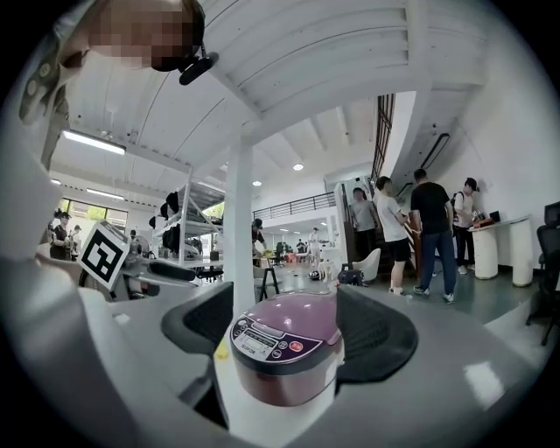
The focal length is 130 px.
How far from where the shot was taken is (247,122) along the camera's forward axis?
1.57 metres

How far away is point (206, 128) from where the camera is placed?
1529 mm

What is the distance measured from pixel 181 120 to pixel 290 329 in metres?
2.40

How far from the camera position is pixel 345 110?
3.75 meters

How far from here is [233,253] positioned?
124.9 cm

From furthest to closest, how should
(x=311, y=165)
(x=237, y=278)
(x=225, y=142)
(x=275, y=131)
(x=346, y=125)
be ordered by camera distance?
(x=311, y=165), (x=346, y=125), (x=225, y=142), (x=275, y=131), (x=237, y=278)

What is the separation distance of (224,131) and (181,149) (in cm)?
91.7

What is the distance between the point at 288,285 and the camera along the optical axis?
2.88m

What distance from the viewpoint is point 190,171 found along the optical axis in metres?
1.14

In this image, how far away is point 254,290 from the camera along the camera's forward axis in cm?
134.3

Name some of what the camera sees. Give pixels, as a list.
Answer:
- cooker (285, 346)

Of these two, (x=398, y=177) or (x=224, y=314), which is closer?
(x=224, y=314)

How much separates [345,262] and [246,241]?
6.656ft

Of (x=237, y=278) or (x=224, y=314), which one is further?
(x=237, y=278)

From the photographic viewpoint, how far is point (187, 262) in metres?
1.16

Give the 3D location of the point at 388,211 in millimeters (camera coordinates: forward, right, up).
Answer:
(1352, 1275, 114)

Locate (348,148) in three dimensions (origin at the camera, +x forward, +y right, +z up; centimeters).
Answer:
(571.1, 322.7, 362.2)

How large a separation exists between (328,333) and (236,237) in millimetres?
1236
